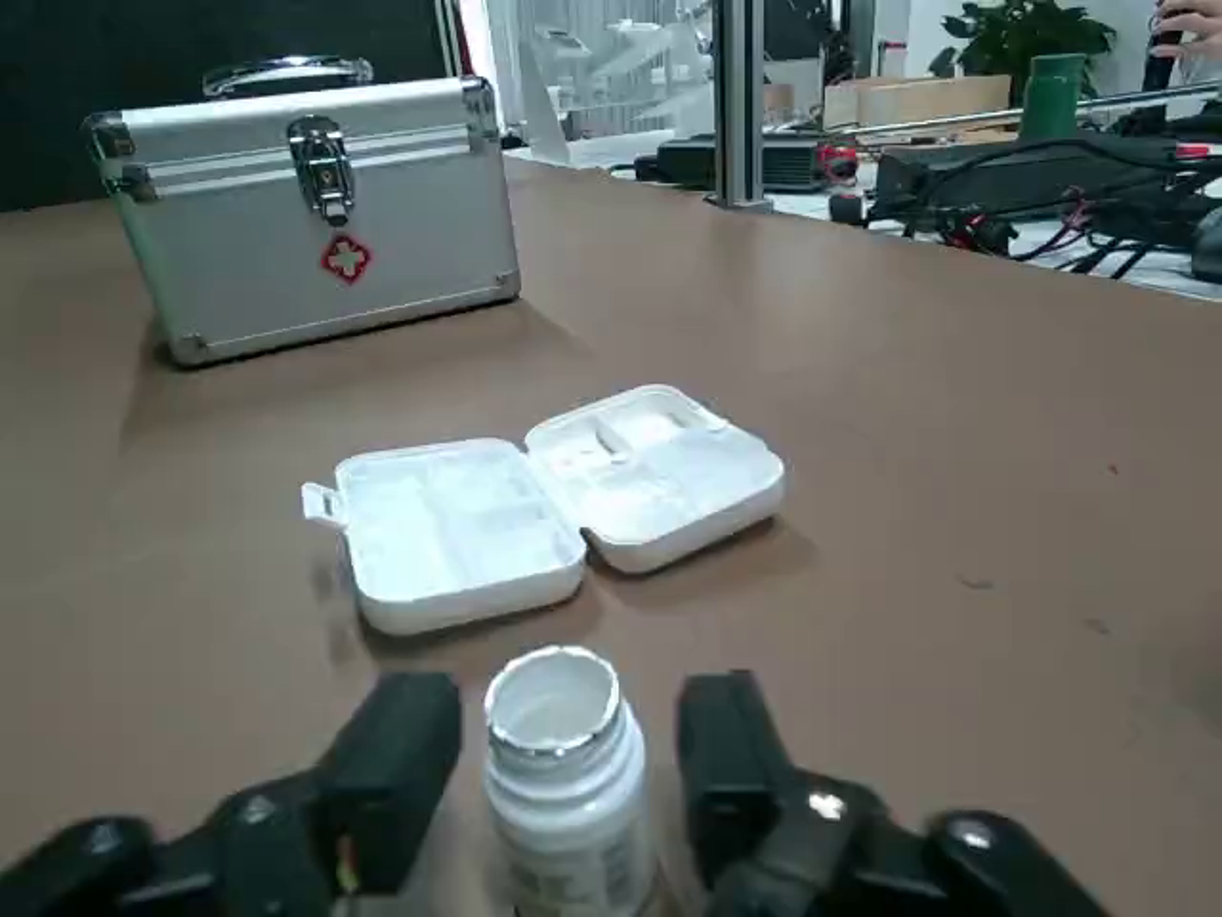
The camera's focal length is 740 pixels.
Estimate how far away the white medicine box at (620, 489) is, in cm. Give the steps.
Actual size ≈ 15.4 cm
Opposite edges: (348, 555), (771, 454)
Size in pixels = sqrt((771 - 348)^2 + (555 - 454)^2) = 435 px
Depth = focal length * actual size / size in pixels = 740 * 15.4 / 435 = 26.2 cm
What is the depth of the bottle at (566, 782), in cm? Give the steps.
Actual size ≈ 3.0 cm
Opposite edges: (485, 790), (643, 776)
Size in pixels = sqrt((643 - 485)^2 + (790 - 776)^2) = 159 px
Depth = focal length * actual size / size in pixels = 740 * 3.0 / 159 = 14.0 cm
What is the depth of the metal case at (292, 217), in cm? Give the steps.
Actual size ≈ 24.2 cm
Opposite edges: (131, 241), (505, 187)
Size in pixels = sqrt((505 - 131)^2 + (241 - 187)^2) = 378 px
Depth = focal length * actual size / size in pixels = 740 * 24.2 / 378 = 47.4 cm
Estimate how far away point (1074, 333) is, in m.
0.42
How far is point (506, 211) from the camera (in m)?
0.54
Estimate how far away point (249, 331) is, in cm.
50.0
